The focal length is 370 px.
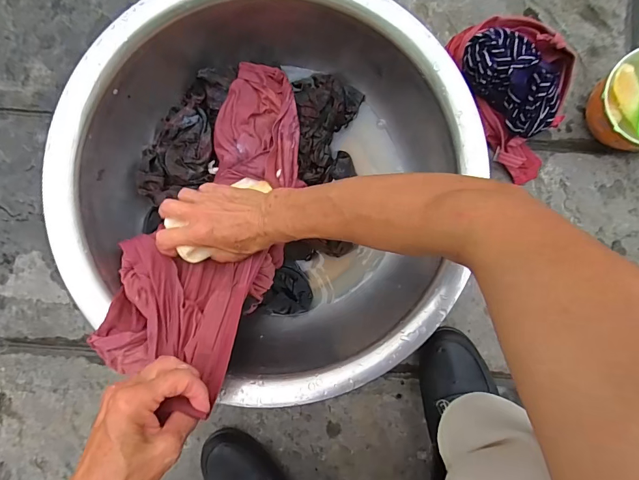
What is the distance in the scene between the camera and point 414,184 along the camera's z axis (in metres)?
0.254

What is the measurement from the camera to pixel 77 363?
1.604 ft

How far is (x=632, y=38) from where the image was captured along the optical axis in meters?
0.486

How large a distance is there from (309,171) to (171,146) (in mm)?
164

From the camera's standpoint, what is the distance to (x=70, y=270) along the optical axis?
36.8 centimetres

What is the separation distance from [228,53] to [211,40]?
0.024 m

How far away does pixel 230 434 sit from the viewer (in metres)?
0.485

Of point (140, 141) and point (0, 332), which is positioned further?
point (0, 332)

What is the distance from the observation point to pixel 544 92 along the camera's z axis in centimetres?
42.1

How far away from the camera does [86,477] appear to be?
24.4 centimetres

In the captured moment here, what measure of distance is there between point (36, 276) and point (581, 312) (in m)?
0.588

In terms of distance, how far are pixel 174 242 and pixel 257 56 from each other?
25.9cm

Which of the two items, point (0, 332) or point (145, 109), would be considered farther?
point (0, 332)

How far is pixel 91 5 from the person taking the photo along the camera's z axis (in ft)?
1.592

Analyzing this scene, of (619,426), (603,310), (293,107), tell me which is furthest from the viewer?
(293,107)

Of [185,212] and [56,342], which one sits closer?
[185,212]

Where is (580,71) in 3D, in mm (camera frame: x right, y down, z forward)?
(343, -222, 489)

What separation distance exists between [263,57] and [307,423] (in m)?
0.471

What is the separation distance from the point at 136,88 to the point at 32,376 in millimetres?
393

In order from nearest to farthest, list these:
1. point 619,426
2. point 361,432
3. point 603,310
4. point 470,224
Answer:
1. point 619,426
2. point 603,310
3. point 470,224
4. point 361,432

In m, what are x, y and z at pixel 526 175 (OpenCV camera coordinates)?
(0.267, -0.084, 0.479)

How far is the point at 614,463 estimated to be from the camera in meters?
0.119

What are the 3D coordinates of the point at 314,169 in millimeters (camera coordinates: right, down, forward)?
(-6, -86, 453)
